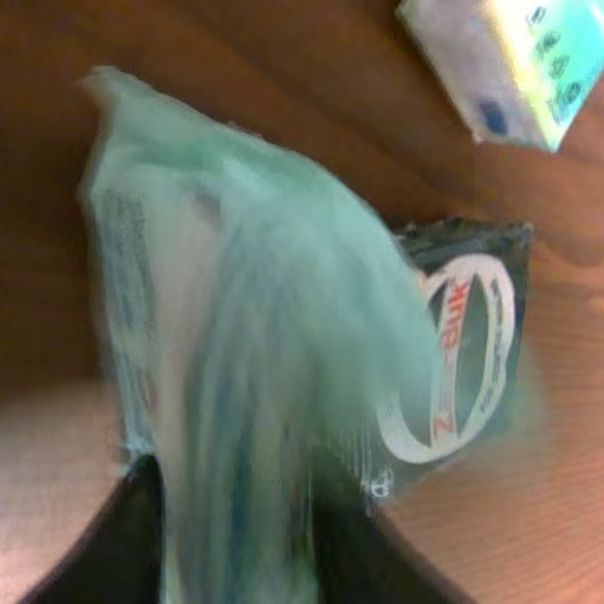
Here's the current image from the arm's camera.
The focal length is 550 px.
1. Is the pale green packet at (x=517, y=51) less than 0.2 m away from the gripper tips or not?
yes
